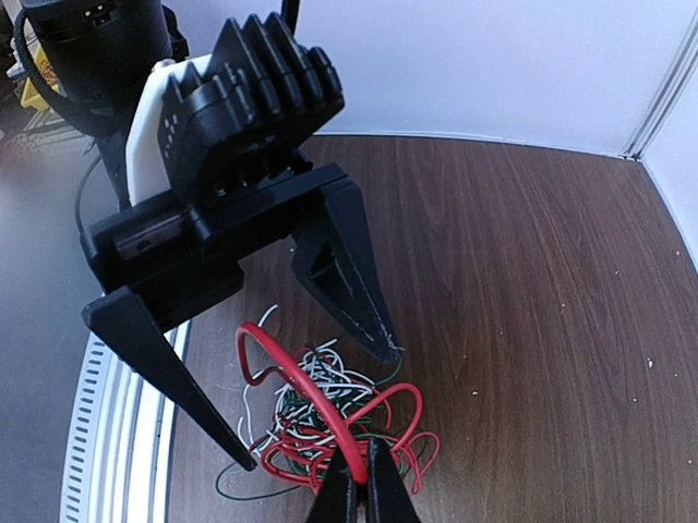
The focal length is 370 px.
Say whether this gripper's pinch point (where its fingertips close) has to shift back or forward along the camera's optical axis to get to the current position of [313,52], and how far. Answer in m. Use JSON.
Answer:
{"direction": "back", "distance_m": 0.025}

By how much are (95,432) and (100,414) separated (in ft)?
0.067

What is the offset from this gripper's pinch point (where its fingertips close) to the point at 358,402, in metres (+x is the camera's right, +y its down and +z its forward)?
(0.002, 0.074, 0.224)

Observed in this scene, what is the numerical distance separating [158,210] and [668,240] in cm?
63.7

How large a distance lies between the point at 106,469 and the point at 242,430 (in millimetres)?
156

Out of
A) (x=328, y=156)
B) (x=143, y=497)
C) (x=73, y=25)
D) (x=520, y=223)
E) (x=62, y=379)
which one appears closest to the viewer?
(x=73, y=25)

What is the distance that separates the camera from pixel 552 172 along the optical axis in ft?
1.608

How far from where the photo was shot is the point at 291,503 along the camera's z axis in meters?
0.270

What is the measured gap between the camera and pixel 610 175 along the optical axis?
495mm

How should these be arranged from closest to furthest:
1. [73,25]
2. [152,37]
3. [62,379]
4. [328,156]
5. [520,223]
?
1. [73,25]
2. [152,37]
3. [62,379]
4. [520,223]
5. [328,156]

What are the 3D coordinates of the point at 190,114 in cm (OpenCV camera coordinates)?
(-3.3, -2.9, 6.5)

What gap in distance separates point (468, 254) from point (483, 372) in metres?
0.138

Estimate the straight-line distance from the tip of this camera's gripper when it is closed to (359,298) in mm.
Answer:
70

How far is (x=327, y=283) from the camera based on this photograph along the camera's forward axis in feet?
0.586

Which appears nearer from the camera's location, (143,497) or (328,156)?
(143,497)

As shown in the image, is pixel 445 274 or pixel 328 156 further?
pixel 328 156

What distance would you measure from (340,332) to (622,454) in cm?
33.2

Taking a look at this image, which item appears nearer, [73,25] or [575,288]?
[73,25]

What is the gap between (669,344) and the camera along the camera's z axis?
341mm

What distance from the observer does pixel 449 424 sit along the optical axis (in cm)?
31.0

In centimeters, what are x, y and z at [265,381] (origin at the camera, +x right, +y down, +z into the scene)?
(-8.4, 11.6, 33.0)

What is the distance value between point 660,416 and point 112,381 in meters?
0.607

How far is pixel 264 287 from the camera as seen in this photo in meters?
0.384

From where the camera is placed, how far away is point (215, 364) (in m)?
0.337

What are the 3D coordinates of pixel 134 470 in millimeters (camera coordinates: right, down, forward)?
(-211, 203, 272)

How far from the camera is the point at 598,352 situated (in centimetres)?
34.3

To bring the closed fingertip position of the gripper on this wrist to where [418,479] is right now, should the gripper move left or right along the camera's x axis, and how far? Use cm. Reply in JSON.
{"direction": "right", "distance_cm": 5.4}
